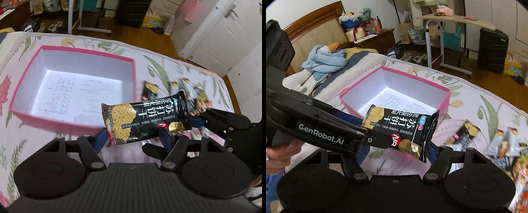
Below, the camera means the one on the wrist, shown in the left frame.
The image puts the long black cracker packet seen at [145, 122] at a depth of 15.9 cm.
The image puts the spot at pixel [203, 9] at a depth of 89.0 cm.
The image puts the floral bedspread seen at [163, 65] at a depth of 52.6 cm.
The image puts the spot at pixel [198, 62] at a depth of 145.2 cm.
The image puts the spot at pixel [202, 52] at a depth of 129.3 cm.
The image puts the spot at pixel [204, 82] at a depth of 57.1 cm.
The range offset of the spot at pixel [168, 13] beyond the small black-and-yellow packet seen at [149, 90] is 97.8 cm.
The image puts the spot at pixel [32, 62] at a depth of 23.0 cm.
